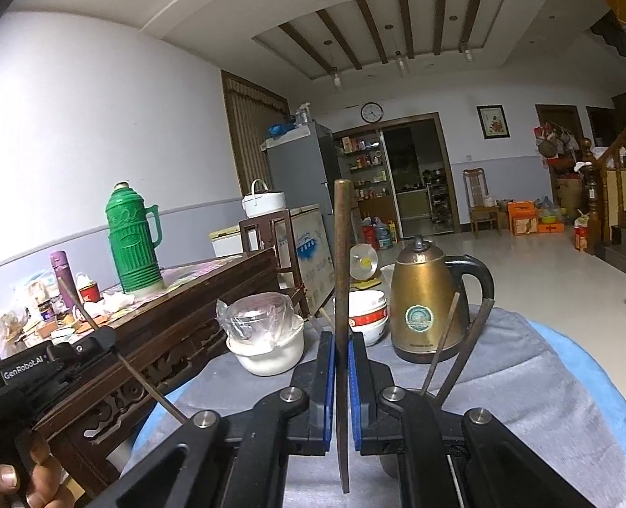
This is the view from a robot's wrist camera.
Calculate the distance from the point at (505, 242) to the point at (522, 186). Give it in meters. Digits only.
1.43

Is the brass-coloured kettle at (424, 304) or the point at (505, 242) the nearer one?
brass-coloured kettle at (424, 304)

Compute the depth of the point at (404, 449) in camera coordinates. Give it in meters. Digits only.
0.05

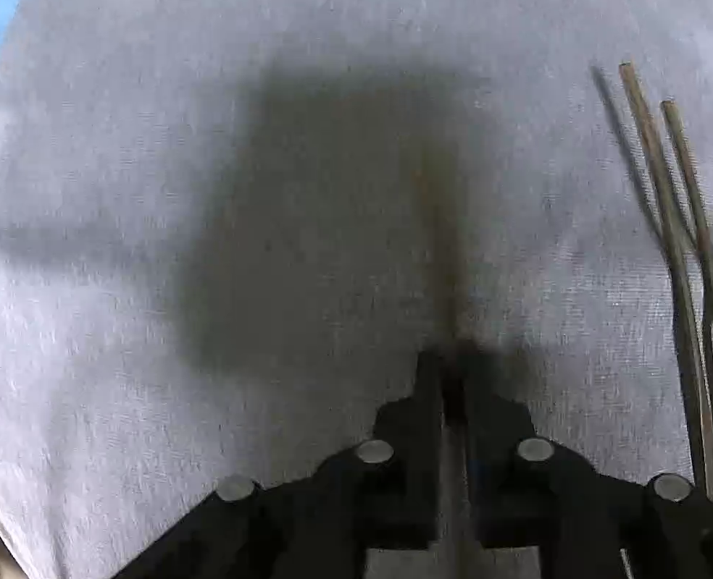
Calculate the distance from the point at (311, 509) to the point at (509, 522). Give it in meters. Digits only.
0.04

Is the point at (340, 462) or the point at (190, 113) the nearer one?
point at (340, 462)

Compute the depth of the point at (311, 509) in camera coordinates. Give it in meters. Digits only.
0.08

